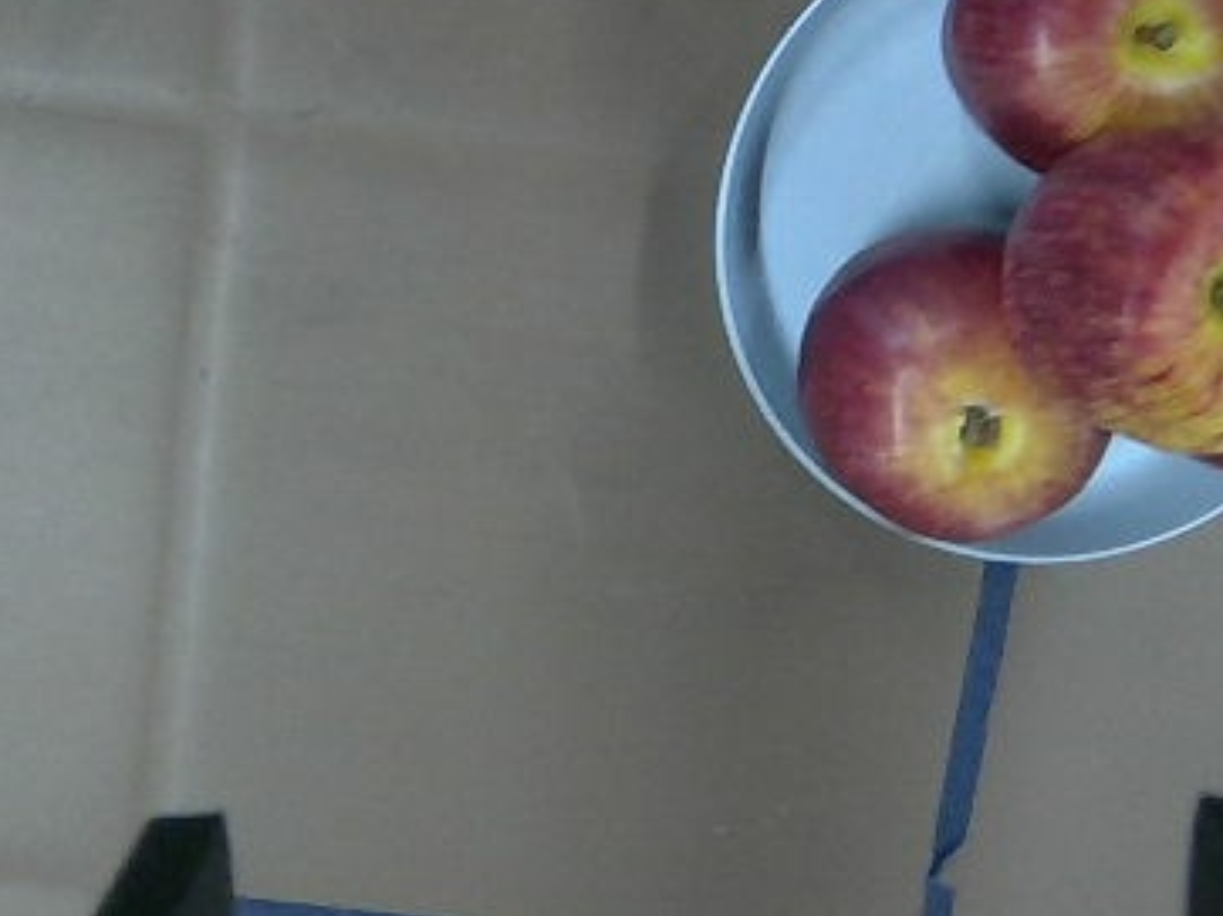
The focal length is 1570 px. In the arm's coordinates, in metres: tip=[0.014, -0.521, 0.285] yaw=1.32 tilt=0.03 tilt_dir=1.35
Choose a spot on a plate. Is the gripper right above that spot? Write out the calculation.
Plate: at (859, 150)
Spot straight below the gripper: (605, 383)
Offset right in the picture: about 0.070 m
Offset up in the picture: about 0.065 m
Picture right, in the arm's axes = (cos(yaw), sin(yaw)) = (cos(1.32), sin(1.32)) = (0.248, 0.969)
Picture up, in the arm's axes = (-sin(yaw), cos(yaw)) = (-0.969, 0.248)
Move = offset right * picture right + offset up * picture up = 0.070 * (0.248, 0.969) + 0.065 * (-0.969, 0.248) = (-0.046, 0.084) m
Target = tip + move = (0.014, -0.521) + (-0.046, 0.084) = (-0.032, -0.437) m
Distance to move = sqrt((-0.046)^2 + 0.084^2) = 0.096 m
Lined up (within 0.02 m)? 0.096 >= 0.02, so no
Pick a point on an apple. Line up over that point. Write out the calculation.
Apple: at (1113, 5)
Spot straight below the gripper: (605, 383)
Offset right in the picture: about 0.114 m
Offset up in the picture: about 0.098 m
Picture right, in the arm's axes = (cos(yaw), sin(yaw)) = (cos(1.32), sin(1.32)) = (0.248, 0.969)
Picture up, in the arm's axes = (-sin(yaw), cos(yaw)) = (-0.969, 0.248)
Move = offset right * picture right + offset up * picture up = 0.114 * (0.248, 0.969) + 0.098 * (-0.969, 0.248) = (-0.067, 0.135) m
Target = tip + move = (0.014, -0.521) + (-0.067, 0.135) = (-0.053, -0.386) m
Distance to move = sqrt((-0.067)^2 + 0.135^2) = 0.151 m
Lined up to begin with (within 0.02 m)? 0.151 >= 0.02, so no
